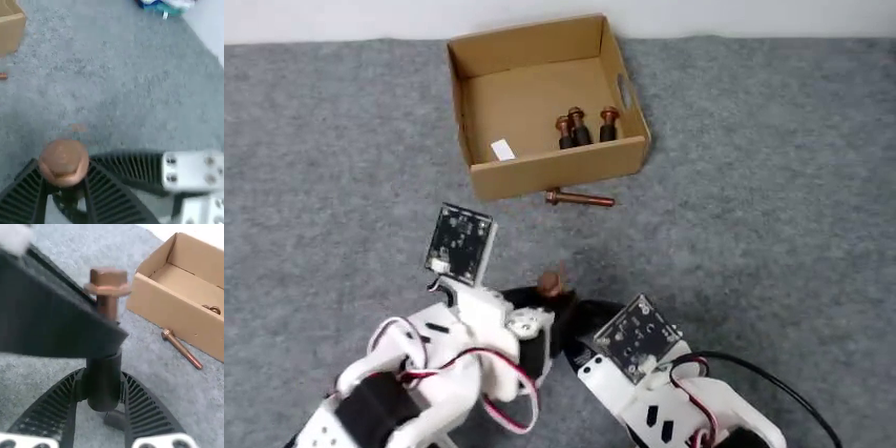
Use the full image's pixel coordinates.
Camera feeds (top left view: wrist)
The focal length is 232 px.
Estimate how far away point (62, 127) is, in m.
0.323
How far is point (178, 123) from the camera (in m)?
0.425
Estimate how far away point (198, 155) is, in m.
0.137
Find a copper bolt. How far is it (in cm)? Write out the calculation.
Position in the image: (63, 162)
Opposite edges: (62, 187), (64, 139)
Size in the image = √((64 - 62)² + (187 - 139)²) = 48 px
True size ≈ 2.2 cm
Distance = focal length × true size / size in the image = 232 × 2.2 / 48 = 10.6 cm
